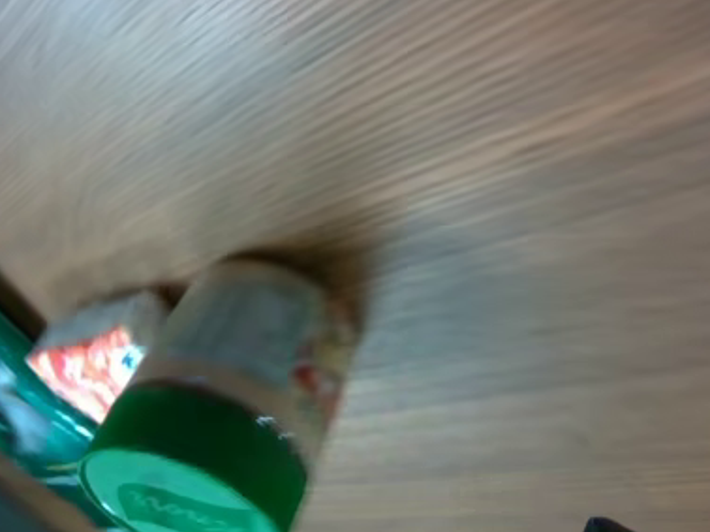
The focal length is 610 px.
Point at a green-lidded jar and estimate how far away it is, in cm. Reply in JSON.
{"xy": [205, 446], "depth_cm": 15.9}
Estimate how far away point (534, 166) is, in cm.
15.6
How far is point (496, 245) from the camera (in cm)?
17.6
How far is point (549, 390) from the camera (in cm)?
20.9
